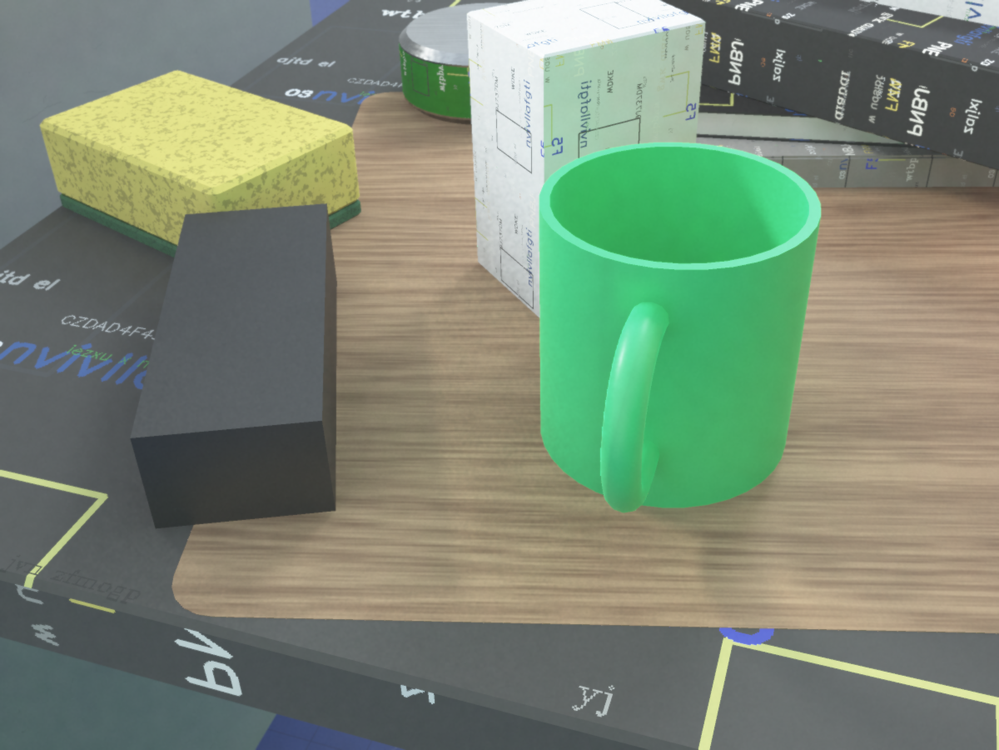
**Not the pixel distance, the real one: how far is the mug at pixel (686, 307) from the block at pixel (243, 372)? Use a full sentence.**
The distance separating the mug at pixel (686, 307) and the block at pixel (243, 372) is roughly 12.8 cm.

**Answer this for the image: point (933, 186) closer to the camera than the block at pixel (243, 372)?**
No

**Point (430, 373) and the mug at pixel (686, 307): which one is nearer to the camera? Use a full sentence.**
From the camera's viewpoint, the closer of point (430, 373) and the mug at pixel (686, 307) is the mug at pixel (686, 307).

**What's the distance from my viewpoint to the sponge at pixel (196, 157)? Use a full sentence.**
In camera coordinates, the sponge at pixel (196, 157) has a depth of 42.7 cm.

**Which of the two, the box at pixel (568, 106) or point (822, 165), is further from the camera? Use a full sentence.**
When the box at pixel (568, 106) and point (822, 165) are compared by camera distance, the farther is point (822, 165).

